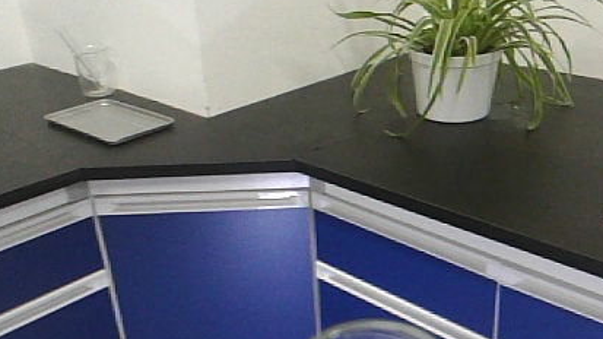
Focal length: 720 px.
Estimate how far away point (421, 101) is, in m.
1.365
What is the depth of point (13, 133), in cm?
134.2
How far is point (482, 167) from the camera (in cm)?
115.3
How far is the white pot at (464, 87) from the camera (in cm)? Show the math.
Actual size ≈ 14.5 cm
Edge pixels: (415, 87), (494, 87)
Size in pixels = 494 − 415 = 79 px
Distance = focal length × actual size ÷ size in pixels = 720 × 14.5 ÷ 79 = 132.2 cm
